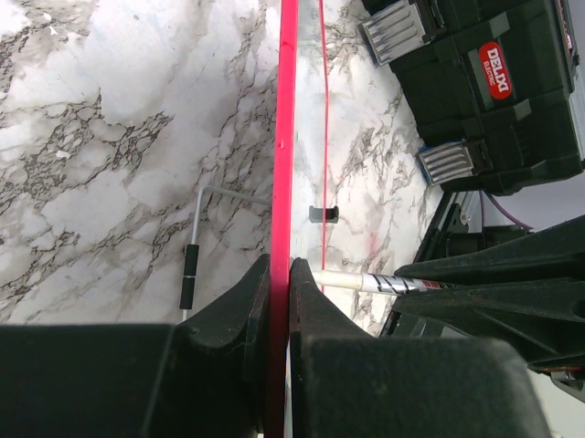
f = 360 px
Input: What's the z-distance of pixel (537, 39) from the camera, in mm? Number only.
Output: 436
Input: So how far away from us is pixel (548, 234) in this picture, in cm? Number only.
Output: 16.4
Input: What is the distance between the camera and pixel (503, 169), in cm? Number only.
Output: 54.7
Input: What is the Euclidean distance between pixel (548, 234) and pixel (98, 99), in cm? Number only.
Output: 29.8
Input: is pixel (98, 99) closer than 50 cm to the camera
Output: yep
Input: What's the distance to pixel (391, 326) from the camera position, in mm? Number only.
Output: 515
